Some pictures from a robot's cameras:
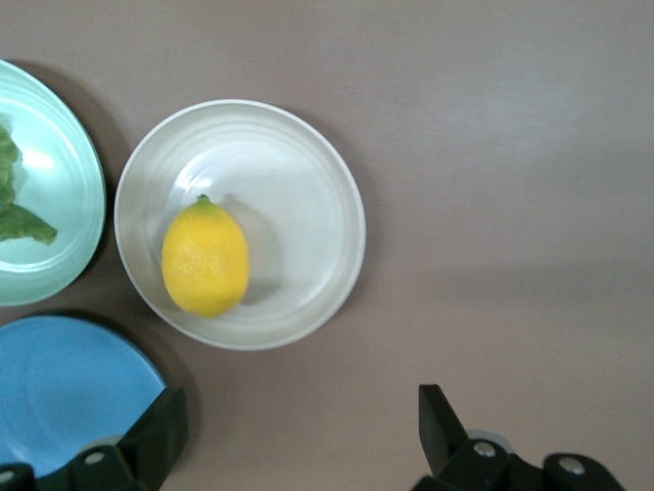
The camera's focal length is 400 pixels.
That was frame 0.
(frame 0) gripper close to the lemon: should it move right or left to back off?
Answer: Right
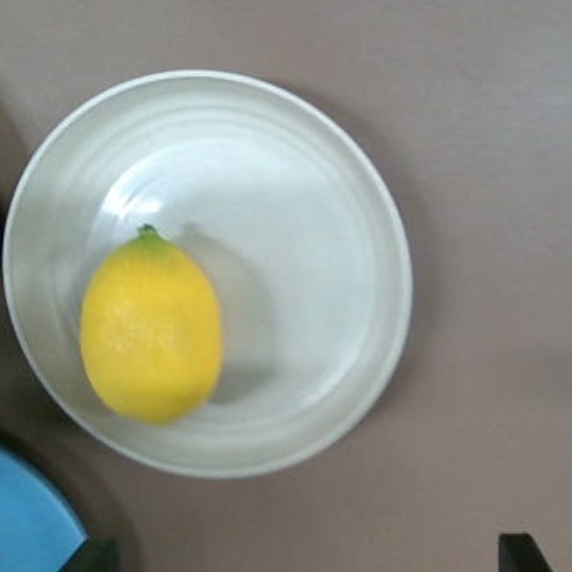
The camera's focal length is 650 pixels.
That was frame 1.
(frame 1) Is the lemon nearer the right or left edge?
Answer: Left
